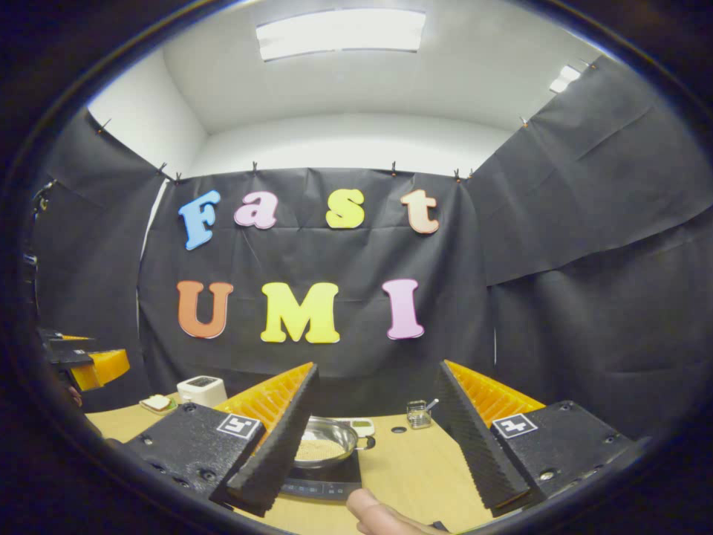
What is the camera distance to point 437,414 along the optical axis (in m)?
0.870

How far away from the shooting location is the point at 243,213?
1171 millimetres

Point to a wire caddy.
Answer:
(417, 414)

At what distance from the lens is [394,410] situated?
36.26 inches

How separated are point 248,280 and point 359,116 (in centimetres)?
226.1

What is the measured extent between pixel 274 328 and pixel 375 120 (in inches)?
94.56

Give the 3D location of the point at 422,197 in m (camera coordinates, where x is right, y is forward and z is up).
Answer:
(0.369, 1.295, 0.458)

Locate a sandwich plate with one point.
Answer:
(157, 403)

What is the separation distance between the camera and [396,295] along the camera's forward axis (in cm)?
109.0

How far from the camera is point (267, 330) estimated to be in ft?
3.380

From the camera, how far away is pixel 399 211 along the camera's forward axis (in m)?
1.262

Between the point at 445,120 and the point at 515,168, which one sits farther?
the point at 445,120

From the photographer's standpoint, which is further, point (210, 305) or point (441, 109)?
point (441, 109)

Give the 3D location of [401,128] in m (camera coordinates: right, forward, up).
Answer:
(0.426, 2.064, 1.629)

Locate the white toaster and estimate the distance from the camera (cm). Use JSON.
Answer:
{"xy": [202, 389], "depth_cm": 64.2}

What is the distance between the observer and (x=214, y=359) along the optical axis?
94.5 centimetres

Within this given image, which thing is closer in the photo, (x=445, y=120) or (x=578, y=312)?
(x=578, y=312)

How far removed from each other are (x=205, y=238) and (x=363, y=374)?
110.9cm

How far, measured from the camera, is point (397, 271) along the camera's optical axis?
3.733ft

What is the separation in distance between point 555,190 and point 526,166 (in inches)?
9.36
